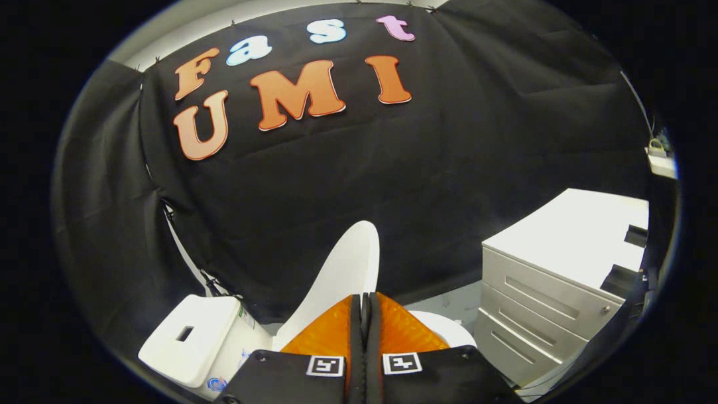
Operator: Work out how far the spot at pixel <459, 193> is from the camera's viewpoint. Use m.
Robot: Roughly 1.030 metres.
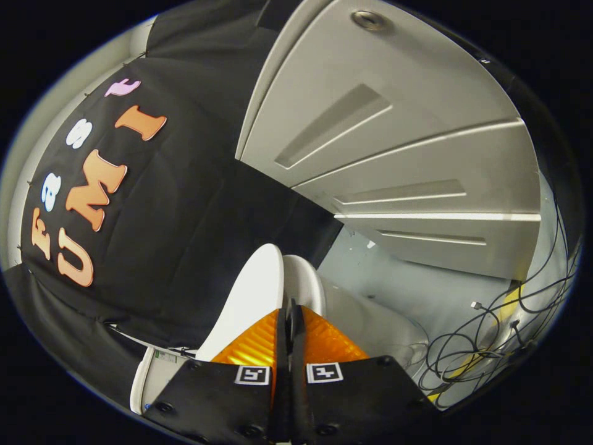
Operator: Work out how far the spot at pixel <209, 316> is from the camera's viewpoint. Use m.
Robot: Roughly 0.975 metres.
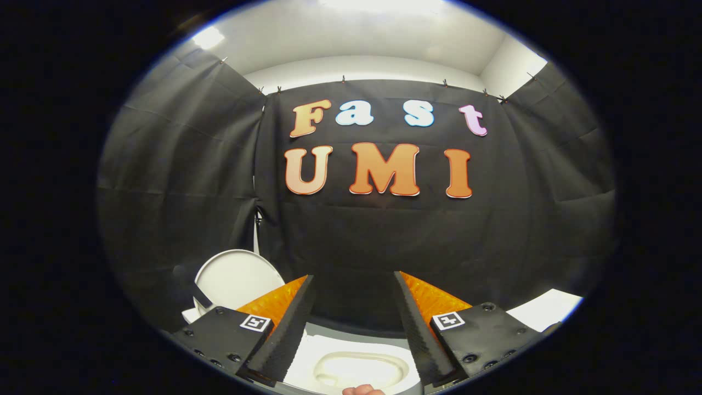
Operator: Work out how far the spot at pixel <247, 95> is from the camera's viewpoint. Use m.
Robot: Roughly 0.866 metres.
